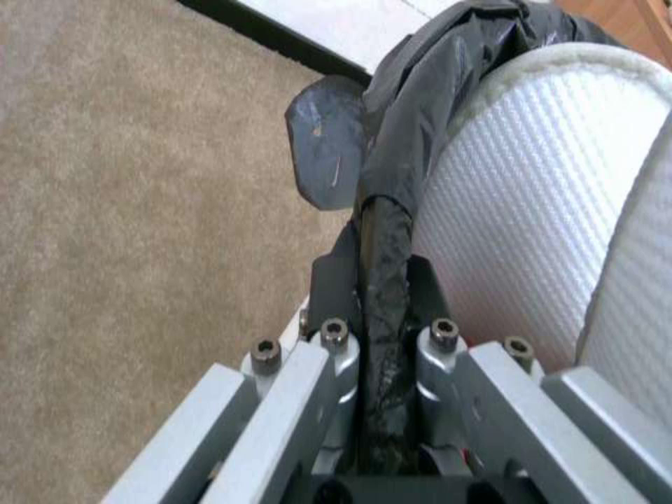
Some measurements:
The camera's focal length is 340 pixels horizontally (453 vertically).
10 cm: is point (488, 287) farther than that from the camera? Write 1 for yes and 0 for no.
1

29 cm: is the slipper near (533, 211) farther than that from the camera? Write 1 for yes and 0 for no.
0

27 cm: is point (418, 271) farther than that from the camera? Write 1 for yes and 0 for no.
0

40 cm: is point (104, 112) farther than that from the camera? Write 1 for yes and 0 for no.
1

